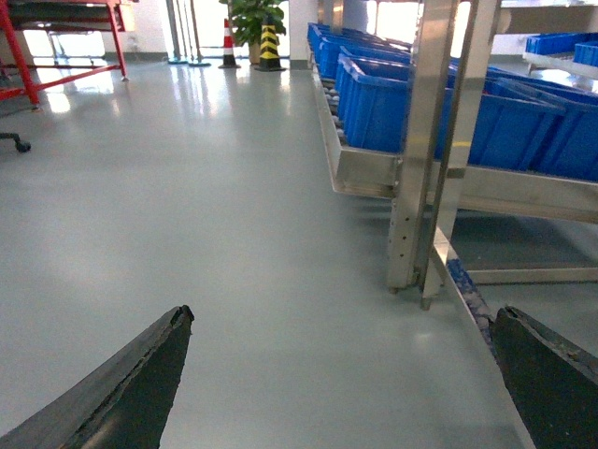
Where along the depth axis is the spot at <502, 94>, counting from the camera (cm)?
I'd estimate 105.7 cm.
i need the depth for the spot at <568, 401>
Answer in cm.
Maybe 7.3 cm.
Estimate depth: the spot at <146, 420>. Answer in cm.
The depth is 8.1 cm.
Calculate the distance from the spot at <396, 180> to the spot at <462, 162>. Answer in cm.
Around 14.9 cm, point to point.
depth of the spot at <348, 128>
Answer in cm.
About 88.8 cm from the camera.
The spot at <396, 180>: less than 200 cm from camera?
Yes
